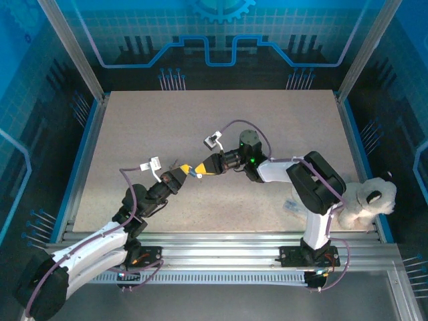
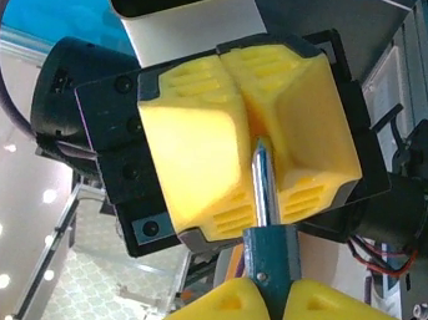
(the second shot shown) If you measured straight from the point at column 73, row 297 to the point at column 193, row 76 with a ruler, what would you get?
about 3835 millimeters
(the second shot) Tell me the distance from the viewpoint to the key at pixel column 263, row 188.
about 96 millimeters
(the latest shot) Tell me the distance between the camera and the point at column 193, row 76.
about 137 millimeters
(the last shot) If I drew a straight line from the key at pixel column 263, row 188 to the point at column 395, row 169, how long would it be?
about 429 millimeters
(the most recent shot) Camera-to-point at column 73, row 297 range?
about 3705 millimeters
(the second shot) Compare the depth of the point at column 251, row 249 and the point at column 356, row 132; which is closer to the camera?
the point at column 251, row 249
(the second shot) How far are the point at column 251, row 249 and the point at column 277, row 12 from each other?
about 603 millimeters
